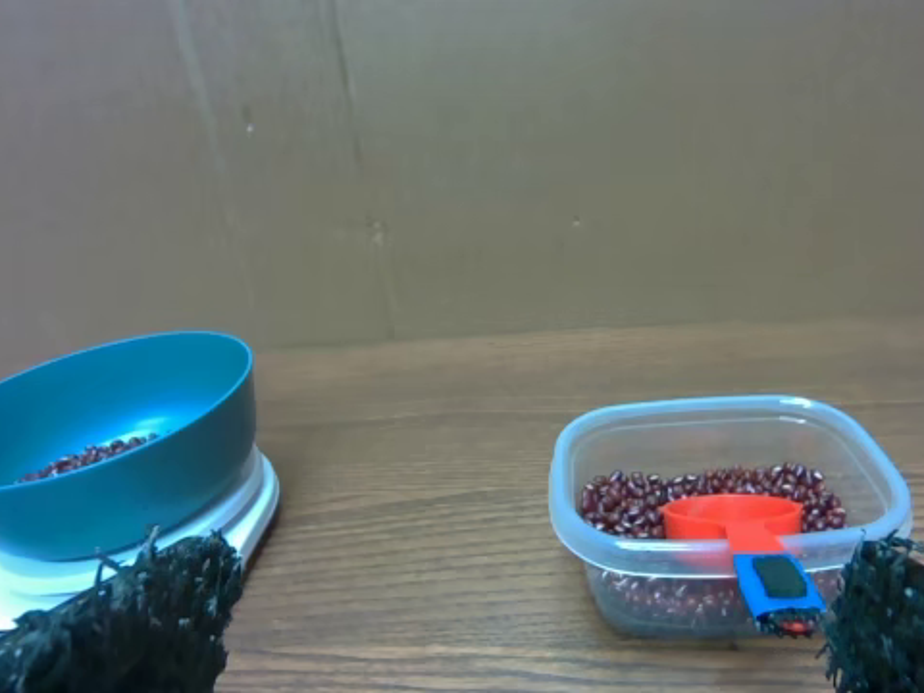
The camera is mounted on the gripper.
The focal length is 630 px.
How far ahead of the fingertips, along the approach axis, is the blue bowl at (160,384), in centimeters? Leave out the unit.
30.5
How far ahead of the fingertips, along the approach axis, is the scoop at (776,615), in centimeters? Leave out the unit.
6.4
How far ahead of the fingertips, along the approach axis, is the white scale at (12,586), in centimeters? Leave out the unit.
16.7
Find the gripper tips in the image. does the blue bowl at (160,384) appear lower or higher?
higher
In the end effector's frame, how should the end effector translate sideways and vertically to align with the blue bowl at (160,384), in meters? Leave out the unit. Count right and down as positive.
[-0.267, 0.132]
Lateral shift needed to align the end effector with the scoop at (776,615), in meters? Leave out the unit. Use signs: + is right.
0.069
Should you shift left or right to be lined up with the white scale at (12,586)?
left
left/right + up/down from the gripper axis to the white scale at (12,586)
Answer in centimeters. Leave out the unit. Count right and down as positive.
[-27.7, 17.7]
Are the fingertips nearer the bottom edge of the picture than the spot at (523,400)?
yes
